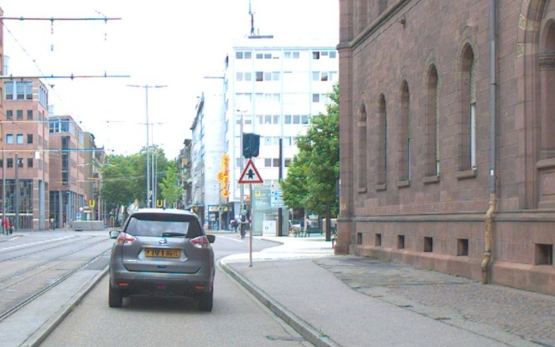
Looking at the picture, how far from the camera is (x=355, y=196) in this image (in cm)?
3918

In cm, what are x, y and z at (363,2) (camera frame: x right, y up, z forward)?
(295, 567, 3847)

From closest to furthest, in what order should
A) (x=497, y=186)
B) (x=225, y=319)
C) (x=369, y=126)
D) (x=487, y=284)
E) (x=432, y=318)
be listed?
(x=432, y=318), (x=225, y=319), (x=487, y=284), (x=497, y=186), (x=369, y=126)

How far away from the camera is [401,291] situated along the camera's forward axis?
19.8m

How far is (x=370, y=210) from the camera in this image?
36.2 metres

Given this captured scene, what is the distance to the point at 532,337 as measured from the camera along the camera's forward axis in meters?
12.2

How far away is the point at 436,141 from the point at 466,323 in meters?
15.4

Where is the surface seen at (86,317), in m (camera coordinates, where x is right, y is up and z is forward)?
(-2.72, -1.95, 15.20)

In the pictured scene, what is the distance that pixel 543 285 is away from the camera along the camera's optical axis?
1973 cm

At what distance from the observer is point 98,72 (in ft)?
111

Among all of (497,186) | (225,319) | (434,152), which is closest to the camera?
(225,319)

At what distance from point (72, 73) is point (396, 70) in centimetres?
997

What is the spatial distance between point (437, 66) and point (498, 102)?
19.8ft

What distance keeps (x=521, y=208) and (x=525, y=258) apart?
961 millimetres

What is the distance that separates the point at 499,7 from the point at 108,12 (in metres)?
14.7

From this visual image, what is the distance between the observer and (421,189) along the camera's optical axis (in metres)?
29.5

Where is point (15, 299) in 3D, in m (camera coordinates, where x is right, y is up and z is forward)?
(-4.34, -1.99, 17.60)

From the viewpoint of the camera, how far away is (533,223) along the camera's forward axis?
20503mm

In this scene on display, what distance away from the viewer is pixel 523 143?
2148cm

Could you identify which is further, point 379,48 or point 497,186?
point 379,48

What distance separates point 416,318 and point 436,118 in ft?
48.0

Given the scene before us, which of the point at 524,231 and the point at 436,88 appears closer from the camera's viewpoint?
the point at 524,231
